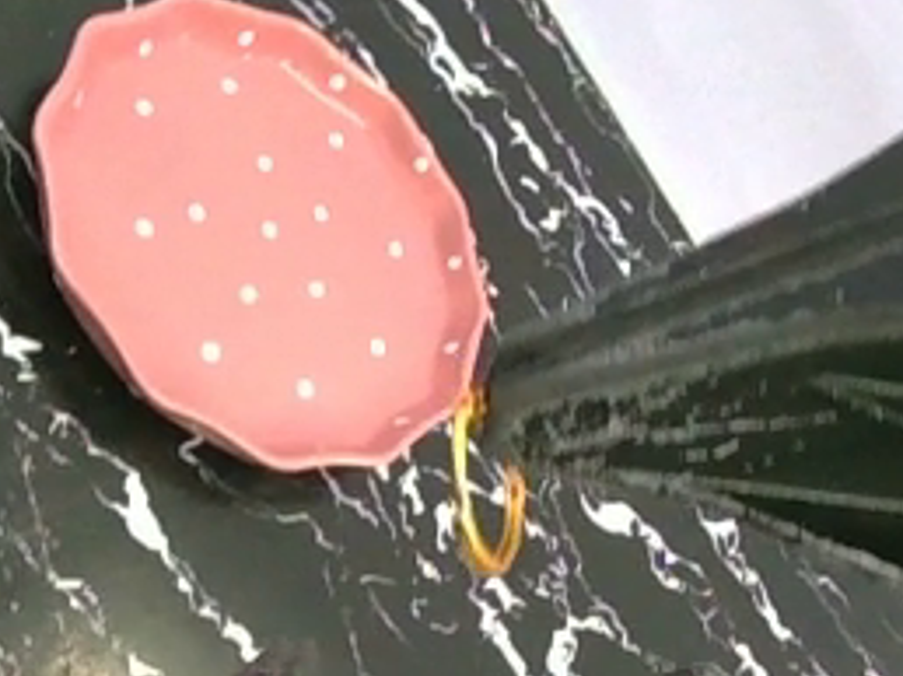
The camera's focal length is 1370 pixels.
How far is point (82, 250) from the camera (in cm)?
47.1
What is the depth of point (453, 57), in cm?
65.8
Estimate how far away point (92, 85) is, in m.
0.49
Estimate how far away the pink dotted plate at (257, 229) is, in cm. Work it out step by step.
Real span: about 19.2 cm
Opposite edges: (88, 27), (421, 433)
Span in pixels = sqrt((421 - 88)^2 + (433 - 27)^2) = 525 px
Distance = focal length * real span / span in pixels = 1370 * 19.2 / 525 = 50.1 cm
